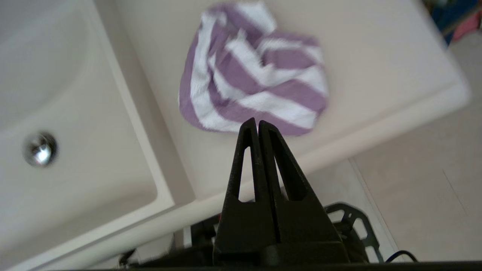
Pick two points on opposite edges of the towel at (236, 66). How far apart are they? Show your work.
Real size ≈ 17.0 cm
Edge pixels: (185, 64), (323, 70)
Size in the image = √((323 − 185)² + (70 − 64)²) = 138 px
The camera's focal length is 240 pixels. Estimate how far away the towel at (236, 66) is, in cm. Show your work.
Distance from the camera = focal length × real size ÷ size in the image = 240 × 17.0 ÷ 138 = 29.6 cm
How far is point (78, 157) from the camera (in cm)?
47.2
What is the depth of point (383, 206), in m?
1.065
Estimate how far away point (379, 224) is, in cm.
106.6
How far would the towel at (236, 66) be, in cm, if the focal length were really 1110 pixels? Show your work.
Distance from the camera = focal length × real size ÷ size in the image = 1110 × 17.0 ÷ 138 = 136.7 cm
